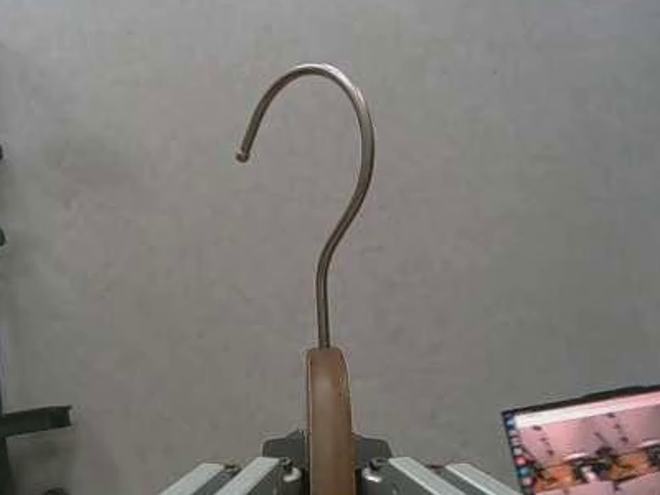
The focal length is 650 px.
The camera is separated from the spot at pixel (172, 419) by 1.19 m.
The spot at pixel (286, 193) appears at a camera distance of 1.25 m.
From the viewpoint of this photo, the spot at pixel (499, 113) is 1.25 m away.
The spot at pixel (510, 309) lies at a distance from the spot at pixel (27, 22) of about 1.15 m.
The Euclidean distance from the spot at pixel (213, 434) to the spot at pixel (286, 193) measures 0.48 m.
